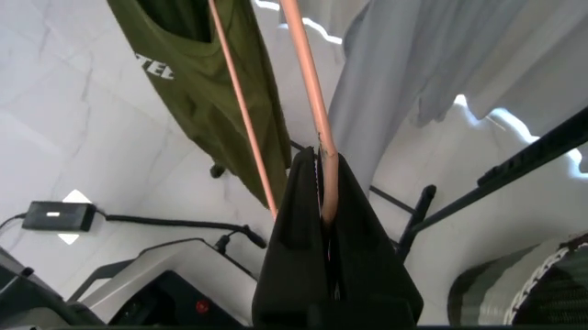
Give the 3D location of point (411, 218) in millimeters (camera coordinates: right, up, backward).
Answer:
(423, -200, -1064)

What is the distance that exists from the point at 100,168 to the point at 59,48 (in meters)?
0.753

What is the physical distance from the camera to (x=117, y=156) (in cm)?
117.4

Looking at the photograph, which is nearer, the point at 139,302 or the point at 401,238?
the point at 139,302

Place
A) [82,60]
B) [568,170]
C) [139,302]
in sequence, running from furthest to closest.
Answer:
[82,60] → [568,170] → [139,302]

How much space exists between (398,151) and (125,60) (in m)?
1.315

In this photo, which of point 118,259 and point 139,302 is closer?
point 139,302

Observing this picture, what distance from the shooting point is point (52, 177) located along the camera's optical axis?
112.3 cm

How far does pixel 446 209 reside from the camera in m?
0.784

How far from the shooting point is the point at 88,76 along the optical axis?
1.352m

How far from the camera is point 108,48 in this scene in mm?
1433

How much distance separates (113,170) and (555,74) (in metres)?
1.620

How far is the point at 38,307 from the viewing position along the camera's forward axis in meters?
0.324

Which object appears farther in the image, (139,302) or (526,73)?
(526,73)

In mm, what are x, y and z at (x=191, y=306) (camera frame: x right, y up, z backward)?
(-251, -355, -724)

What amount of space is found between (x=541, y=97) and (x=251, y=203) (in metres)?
1.130

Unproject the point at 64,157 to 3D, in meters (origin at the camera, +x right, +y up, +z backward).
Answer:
(-0.909, 0.023, -1.163)

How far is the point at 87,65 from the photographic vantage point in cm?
138.3

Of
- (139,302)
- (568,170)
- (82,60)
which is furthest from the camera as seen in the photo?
(82,60)

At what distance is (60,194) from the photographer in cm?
109.1

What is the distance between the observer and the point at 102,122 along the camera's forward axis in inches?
48.95

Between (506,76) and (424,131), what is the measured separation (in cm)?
33.7

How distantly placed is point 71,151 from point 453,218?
4.918 ft
